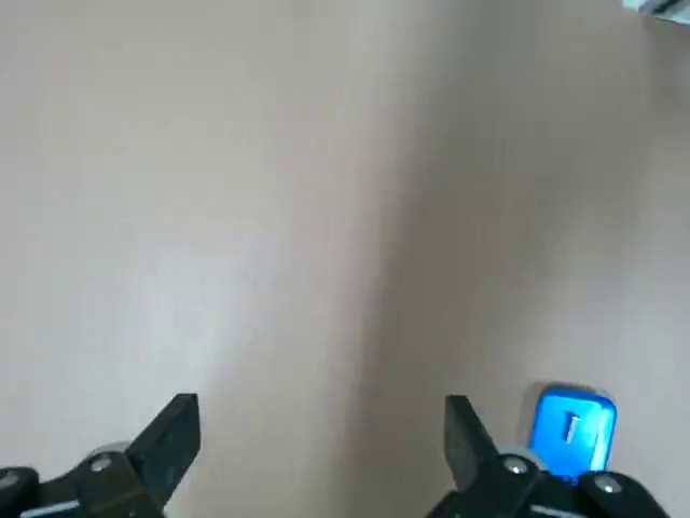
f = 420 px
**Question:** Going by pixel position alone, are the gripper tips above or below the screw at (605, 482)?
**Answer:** Above.

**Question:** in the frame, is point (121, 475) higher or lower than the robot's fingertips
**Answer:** Lower.

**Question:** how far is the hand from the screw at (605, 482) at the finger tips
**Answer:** 9.3 centimeters.

